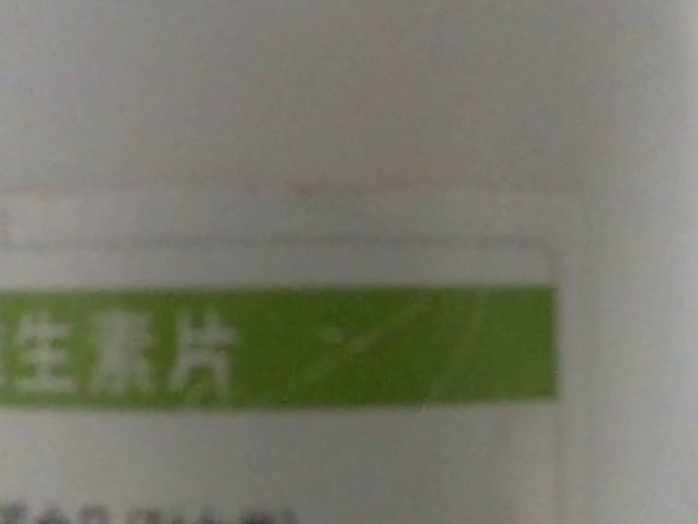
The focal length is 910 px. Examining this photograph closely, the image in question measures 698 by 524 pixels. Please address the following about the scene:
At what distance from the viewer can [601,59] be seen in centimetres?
5.3

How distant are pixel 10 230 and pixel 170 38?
0.013 metres

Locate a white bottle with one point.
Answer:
(253,200)

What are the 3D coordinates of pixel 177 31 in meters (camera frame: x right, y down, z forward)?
(-0.009, -0.012, 0.047)

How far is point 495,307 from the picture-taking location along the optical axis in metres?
0.048

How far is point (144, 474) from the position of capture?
0.044 meters

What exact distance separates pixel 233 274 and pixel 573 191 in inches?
0.76

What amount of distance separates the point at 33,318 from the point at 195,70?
0.050 ft

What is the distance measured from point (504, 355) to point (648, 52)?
0.067ft

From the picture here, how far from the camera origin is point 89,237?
0.046 meters

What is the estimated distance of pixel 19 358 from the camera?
0.149 ft

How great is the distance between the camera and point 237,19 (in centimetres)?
4.7

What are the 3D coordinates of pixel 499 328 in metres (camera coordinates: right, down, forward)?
(0.008, 0.003, 0.048)

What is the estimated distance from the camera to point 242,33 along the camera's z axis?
47 mm

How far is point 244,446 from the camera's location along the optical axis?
1.77 inches
